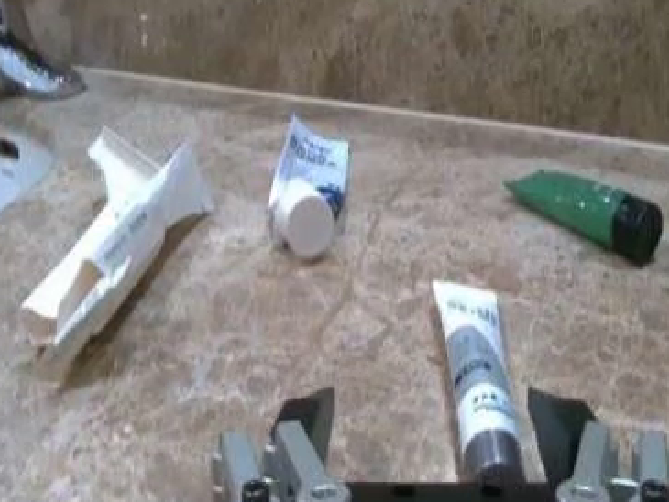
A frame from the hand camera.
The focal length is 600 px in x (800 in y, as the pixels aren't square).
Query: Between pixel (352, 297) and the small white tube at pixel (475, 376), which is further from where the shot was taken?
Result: pixel (352, 297)
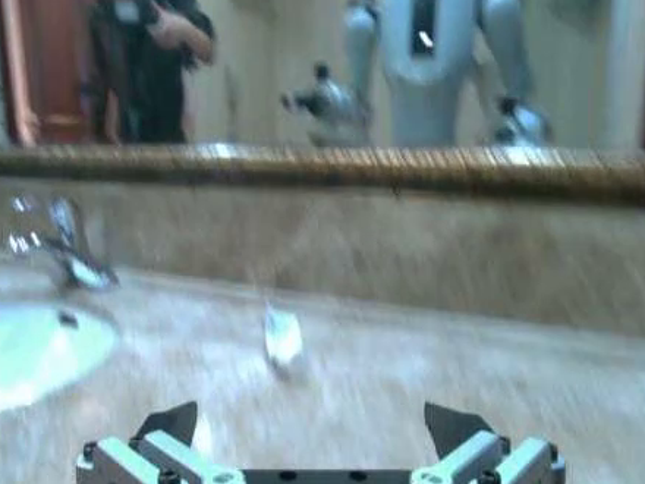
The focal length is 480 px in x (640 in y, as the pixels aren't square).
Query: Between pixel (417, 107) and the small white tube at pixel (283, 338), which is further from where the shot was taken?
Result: pixel (417, 107)
